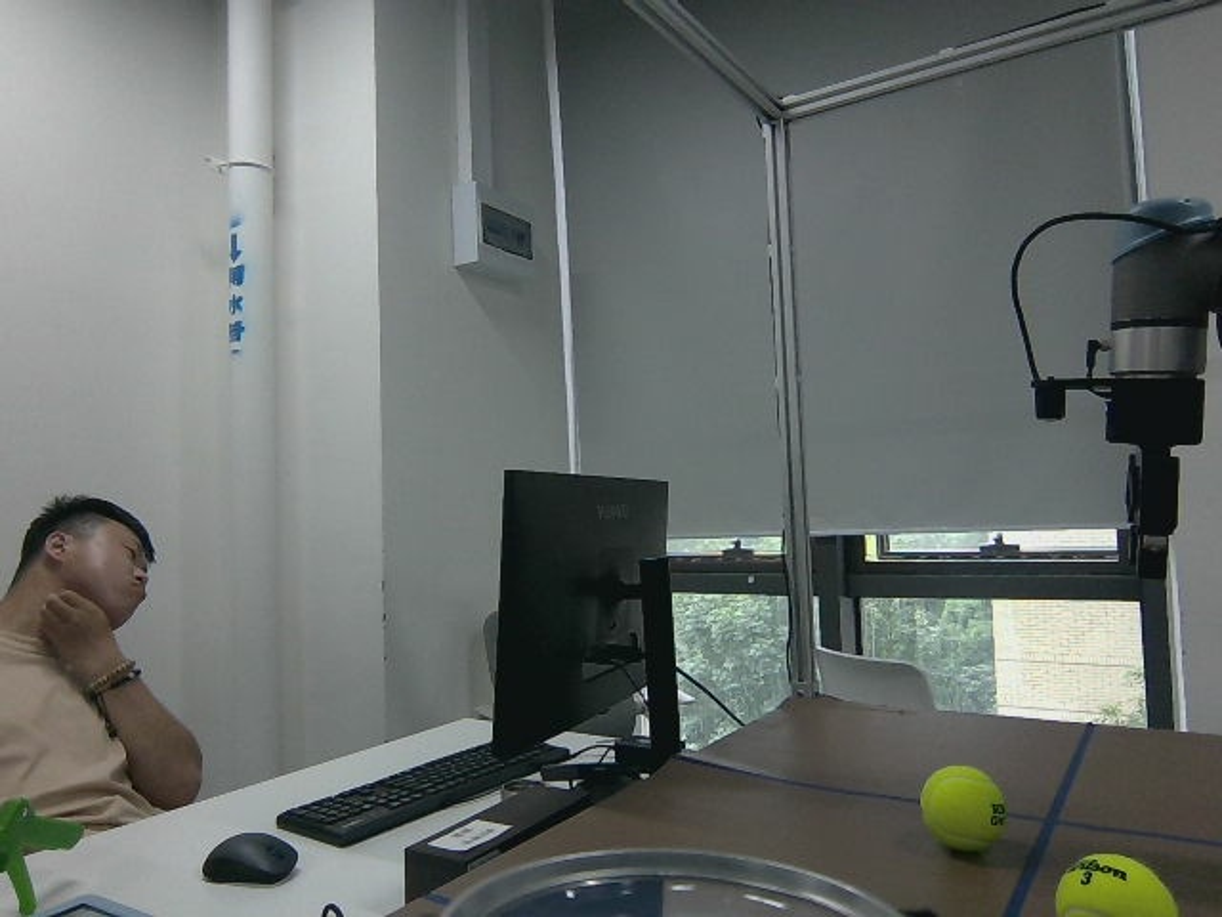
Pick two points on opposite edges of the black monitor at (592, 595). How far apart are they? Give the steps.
Actual span ≈ 31.2 cm
Opposite edges: (587, 718), (598, 478)
Span in pixels = √((598 - 587)² + (718 - 478)²) = 240 px
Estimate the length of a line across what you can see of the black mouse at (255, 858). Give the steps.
Actual span ≈ 10.0 cm
Opposite edges: (207, 858), (296, 858)
Span in pixels = 296 - 207 = 89 px
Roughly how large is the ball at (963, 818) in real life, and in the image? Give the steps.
Actual span ≈ 6.7 cm
Opposite edges: (963, 767), (963, 851)
Span in pixels = 851 - 767 = 84 px
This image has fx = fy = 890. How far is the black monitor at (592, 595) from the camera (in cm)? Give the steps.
Distance = focal length · actual span / span in pixels = 890 · 31.2 / 240 = 115.7 cm
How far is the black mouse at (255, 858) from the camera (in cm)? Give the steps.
Distance = focal length · actual span / span in pixels = 890 · 10.0 / 89 = 100.0 cm
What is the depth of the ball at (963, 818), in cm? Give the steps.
Distance = focal length · actual span / span in pixels = 890 · 6.7 / 84 = 71.0 cm
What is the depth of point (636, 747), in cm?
127.7
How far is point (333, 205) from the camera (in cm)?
239.8
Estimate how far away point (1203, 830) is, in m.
0.774
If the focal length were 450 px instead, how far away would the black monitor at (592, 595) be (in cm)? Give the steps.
Distance = focal length · actual span / span in pixels = 450 · 31.2 / 240 = 58.5 cm
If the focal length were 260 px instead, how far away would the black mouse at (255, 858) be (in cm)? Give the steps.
Distance = focal length · actual span / span in pixels = 260 · 10.0 / 89 = 29.2 cm
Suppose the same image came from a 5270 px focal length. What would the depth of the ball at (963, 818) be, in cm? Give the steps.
Distance = focal length · actual span / span in pixels = 5270 · 6.7 / 84 = 420.3 cm
